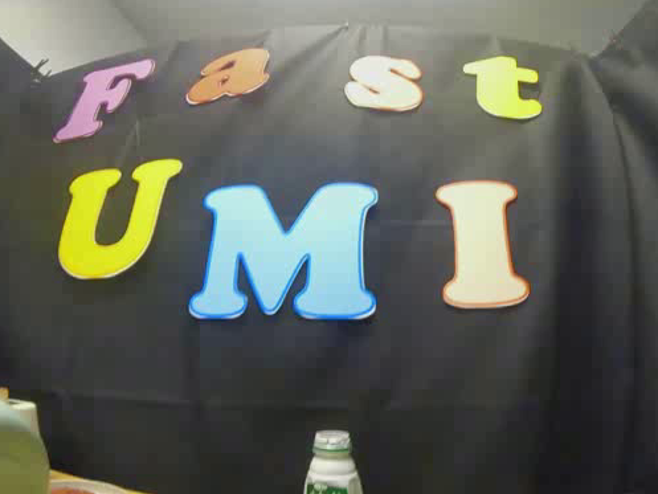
Give me the depth of the point at 376,159.
A: 60.0 centimeters B: 89.2 centimeters C: 132.7 centimeters
Answer: B: 89.2 centimeters
What's the depth of the point at 76,408 in this frame?
A: 38.3 centimeters B: 10.6 centimeters C: 20.1 centimeters D: 72.9 centimeters
Answer: D: 72.9 centimeters
How far is the point at 159,493 from me, looking through this camera?
A: 36.1 centimeters B: 64.8 centimeters
Answer: B: 64.8 centimeters
Find the depth of the point at 434,134.
A: 91.3 centimeters B: 159.5 centimeters
Answer: A: 91.3 centimeters
Which is closer to the camera if you compare the point at 258,297 and the point at 178,111?
A: the point at 258,297 B: the point at 178,111
Answer: A: the point at 258,297
Range to the point at 355,201?
A: 85.1 centimeters B: 47.5 centimeters C: 152.3 centimeters
Answer: A: 85.1 centimeters
